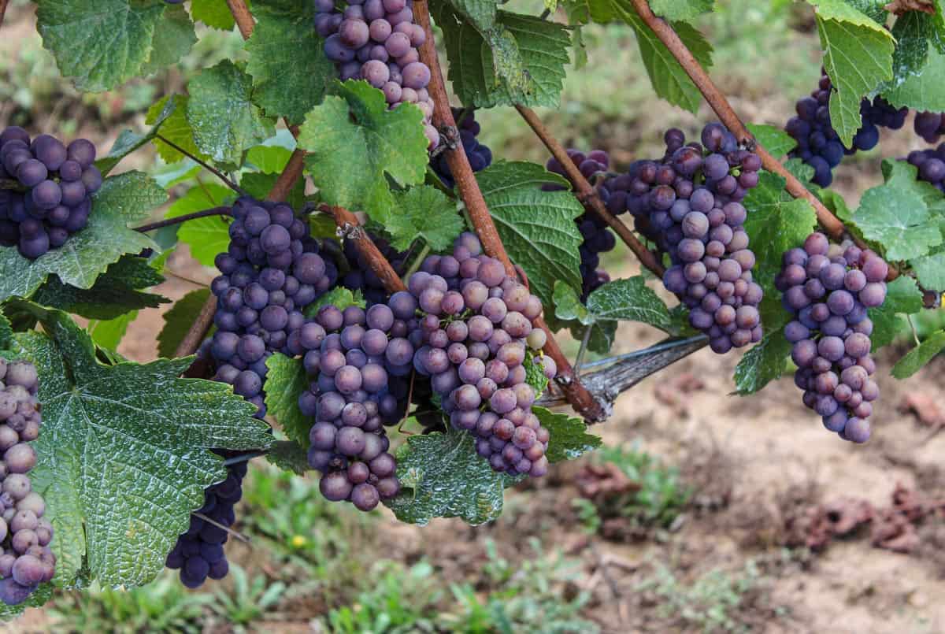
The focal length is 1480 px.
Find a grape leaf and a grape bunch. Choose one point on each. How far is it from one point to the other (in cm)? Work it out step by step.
Grape leaf: pixel (124, 450), depth ≈ 75.9 cm
Grape bunch: pixel (480, 353), depth ≈ 72.1 cm
Gap in the image plane ≈ 18.9 cm
Depth gap = 75.9 - 72.1 = 3.8 cm
Total distance = √(gap in the image plane² + depth gap²) = √(18.9² + 3.8²) = 19.3 cm
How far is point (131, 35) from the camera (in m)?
0.786
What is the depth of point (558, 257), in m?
0.855
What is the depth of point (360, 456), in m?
0.730
